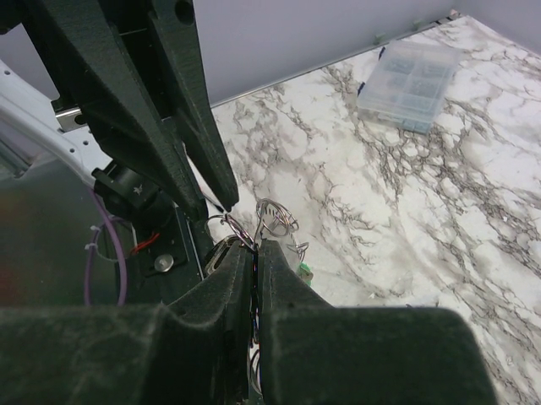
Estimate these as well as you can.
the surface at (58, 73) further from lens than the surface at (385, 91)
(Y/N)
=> N
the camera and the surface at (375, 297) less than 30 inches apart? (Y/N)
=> Y
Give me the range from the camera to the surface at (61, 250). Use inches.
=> 21.6 inches
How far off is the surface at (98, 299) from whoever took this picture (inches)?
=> 19.1 inches
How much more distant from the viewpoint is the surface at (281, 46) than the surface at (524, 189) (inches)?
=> 9.0 inches
